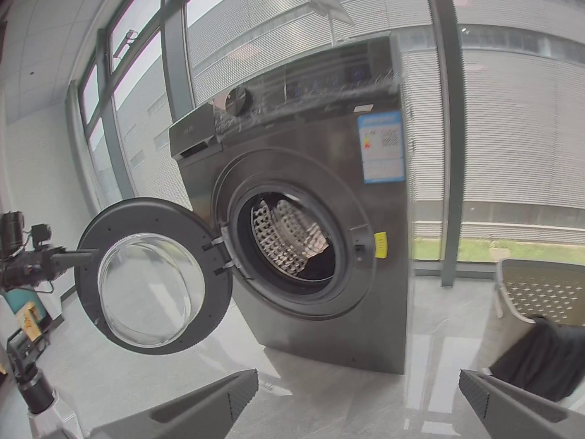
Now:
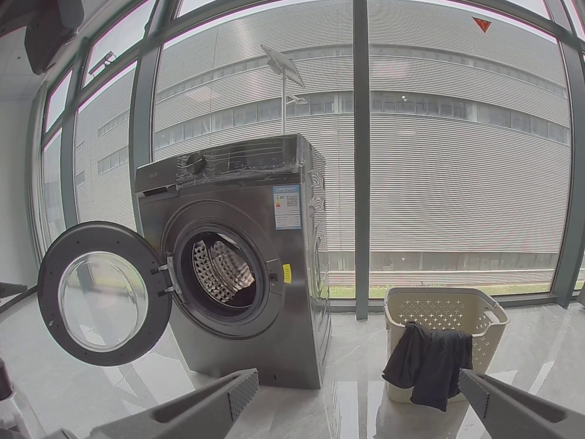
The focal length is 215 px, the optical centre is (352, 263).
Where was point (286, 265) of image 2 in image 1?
[379, 234]
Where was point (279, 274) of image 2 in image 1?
[370, 246]
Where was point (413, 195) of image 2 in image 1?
[516, 137]
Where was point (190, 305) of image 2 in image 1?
[255, 282]
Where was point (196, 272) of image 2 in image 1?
[258, 240]
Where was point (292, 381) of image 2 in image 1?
[371, 364]
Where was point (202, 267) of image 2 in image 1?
[266, 232]
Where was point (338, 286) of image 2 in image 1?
[420, 246]
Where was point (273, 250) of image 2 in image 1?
[360, 212]
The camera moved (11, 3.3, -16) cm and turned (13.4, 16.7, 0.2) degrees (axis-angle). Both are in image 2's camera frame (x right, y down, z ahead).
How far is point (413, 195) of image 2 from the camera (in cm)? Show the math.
Match in image 1: (516, 137)
Lens distortion: too large to triangulate
Depth ≈ 110.3 cm
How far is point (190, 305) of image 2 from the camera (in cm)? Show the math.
Match in image 1: (255, 282)
Lens distortion: too large to triangulate
Depth ≈ 63.4 cm
